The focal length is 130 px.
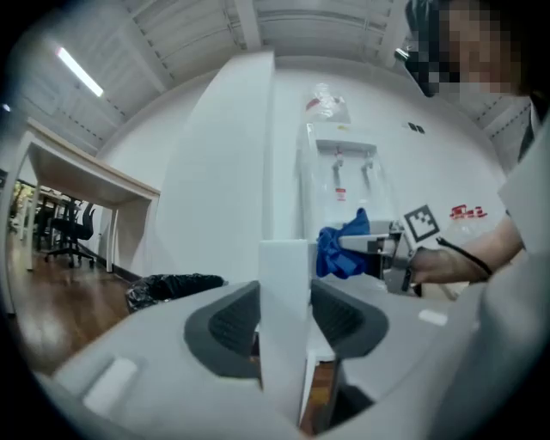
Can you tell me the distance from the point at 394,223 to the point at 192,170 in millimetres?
737

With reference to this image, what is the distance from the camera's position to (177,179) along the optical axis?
0.508 metres

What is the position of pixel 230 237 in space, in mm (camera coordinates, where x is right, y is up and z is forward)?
(-165, -63, 428)

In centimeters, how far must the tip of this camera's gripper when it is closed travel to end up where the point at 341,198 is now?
35.9

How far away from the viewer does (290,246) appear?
0.093m

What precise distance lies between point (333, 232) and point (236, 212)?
0.327m

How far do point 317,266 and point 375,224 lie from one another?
0.724 feet

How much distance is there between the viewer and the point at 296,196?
654 millimetres

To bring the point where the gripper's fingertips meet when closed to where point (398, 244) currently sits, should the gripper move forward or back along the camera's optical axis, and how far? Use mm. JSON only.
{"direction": "forward", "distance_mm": 65}

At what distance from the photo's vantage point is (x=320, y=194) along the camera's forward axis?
0.367 meters

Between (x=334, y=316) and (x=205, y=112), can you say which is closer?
(x=334, y=316)

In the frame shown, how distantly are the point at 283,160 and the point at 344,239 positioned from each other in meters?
0.617

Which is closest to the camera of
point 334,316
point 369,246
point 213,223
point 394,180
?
point 334,316

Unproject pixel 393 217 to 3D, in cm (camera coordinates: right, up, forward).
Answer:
(37.5, 0.5, 34.6)

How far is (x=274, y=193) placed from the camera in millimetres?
665

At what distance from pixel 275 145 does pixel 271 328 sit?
84.5 centimetres

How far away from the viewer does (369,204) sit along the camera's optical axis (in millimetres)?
376

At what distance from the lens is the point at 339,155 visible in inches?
14.41

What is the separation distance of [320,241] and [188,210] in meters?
0.506

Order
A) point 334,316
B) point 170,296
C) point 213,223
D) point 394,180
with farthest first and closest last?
point 394,180 → point 213,223 → point 170,296 → point 334,316

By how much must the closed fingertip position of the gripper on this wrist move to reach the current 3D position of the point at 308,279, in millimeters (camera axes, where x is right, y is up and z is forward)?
(13, 9, -22)

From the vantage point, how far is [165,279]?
11.43 inches

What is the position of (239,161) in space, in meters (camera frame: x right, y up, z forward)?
(-0.158, 0.230, 0.483)

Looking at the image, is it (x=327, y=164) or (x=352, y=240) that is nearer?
(x=352, y=240)

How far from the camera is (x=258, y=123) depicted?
1.722 ft

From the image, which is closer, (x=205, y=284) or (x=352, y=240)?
(x=352, y=240)

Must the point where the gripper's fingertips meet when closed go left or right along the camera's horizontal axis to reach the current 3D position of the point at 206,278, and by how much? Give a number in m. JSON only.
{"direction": "left", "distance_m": 0.234}
